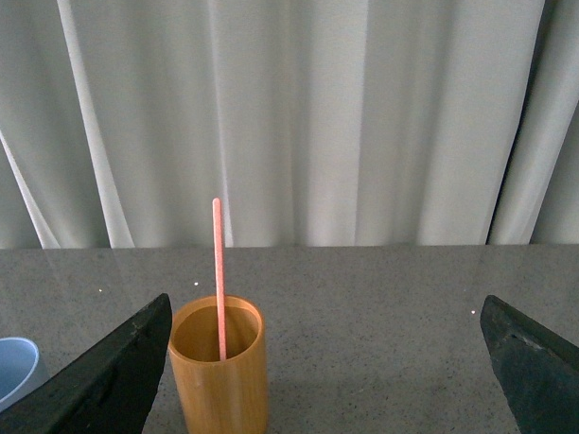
<question>What's the depth of pixel (450, 158) in this frame? Roughly is fine.</question>
<answer>569 millimeters.</answer>
<question>From the camera's viewpoint, is pixel (363, 325) closer in than pixel (367, 251)?</question>
<answer>Yes.</answer>
<question>What's the depth of pixel (271, 333) in this frame? Roughly is fine.</question>
<answer>472 millimeters.</answer>
<question>Estimate the camera's range to pixel (60, 16). Roughly is fine.</question>
<answer>498 millimeters.</answer>
<question>Depth to pixel (149, 84), please. Roughly is fine.</question>
<answer>525 millimeters.</answer>
<question>Where along the depth axis is pixel (260, 80), counting from the camera? Roughly is fine.</question>
<answer>510 millimeters.</answer>
